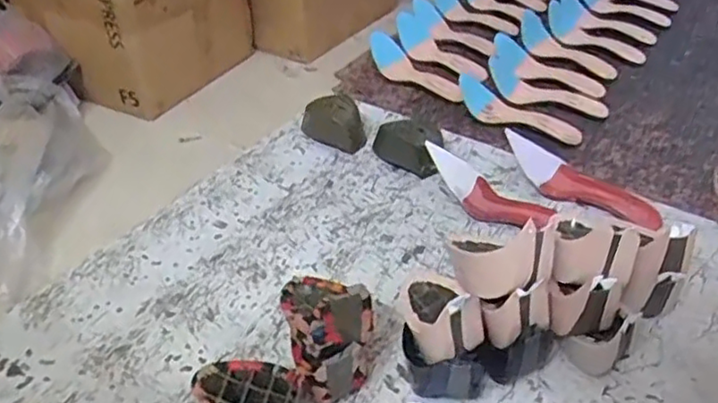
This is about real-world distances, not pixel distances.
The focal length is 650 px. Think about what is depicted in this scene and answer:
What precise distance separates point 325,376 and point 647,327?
0.384 m

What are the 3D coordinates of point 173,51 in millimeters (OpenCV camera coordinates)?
(-304, -246, 1092)

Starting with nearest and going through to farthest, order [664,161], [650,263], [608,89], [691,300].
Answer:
[650,263] < [691,300] < [664,161] < [608,89]

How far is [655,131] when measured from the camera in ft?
3.614

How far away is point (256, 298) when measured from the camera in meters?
0.778

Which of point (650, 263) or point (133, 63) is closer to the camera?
point (650, 263)

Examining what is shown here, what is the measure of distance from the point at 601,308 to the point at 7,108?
0.811 metres

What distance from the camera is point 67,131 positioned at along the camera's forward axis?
1024 millimetres

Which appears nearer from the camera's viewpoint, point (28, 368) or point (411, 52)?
point (28, 368)

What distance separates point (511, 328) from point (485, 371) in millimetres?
73

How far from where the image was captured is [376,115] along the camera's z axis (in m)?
1.108

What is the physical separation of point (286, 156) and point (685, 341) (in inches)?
24.00

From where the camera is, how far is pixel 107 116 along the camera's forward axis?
43.55 inches

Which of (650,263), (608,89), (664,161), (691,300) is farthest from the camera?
(608,89)

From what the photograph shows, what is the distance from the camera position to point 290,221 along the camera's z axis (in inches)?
35.09

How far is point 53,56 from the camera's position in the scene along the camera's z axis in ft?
3.647

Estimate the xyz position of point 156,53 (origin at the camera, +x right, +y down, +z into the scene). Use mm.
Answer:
(-320, -236, 1060)

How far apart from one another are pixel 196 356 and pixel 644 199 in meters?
0.638

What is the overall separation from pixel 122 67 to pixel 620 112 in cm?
84.5

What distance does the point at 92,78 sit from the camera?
110.8 cm

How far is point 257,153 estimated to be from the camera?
3.348 feet

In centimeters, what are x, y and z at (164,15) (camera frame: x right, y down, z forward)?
(-30.6, -29.2, 105.1)

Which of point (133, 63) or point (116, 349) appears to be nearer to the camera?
point (116, 349)
